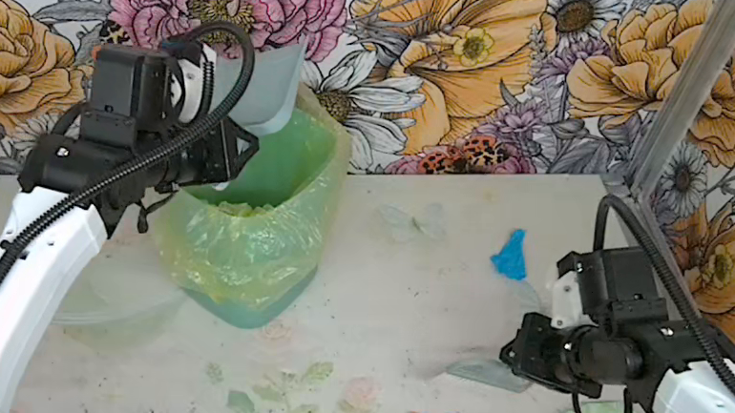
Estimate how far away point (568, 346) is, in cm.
71.6
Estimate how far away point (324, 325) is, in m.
1.054
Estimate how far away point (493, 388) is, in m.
0.889
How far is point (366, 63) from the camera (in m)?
1.098
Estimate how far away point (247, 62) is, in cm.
59.9
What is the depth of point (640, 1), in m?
1.029
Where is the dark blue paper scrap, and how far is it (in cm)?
(511, 261), 112.0 cm
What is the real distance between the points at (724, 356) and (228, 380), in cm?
59.7
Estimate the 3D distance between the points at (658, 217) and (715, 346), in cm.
75.8
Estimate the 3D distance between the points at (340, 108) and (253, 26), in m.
0.203
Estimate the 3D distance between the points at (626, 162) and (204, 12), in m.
0.782
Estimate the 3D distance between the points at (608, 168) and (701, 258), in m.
0.230
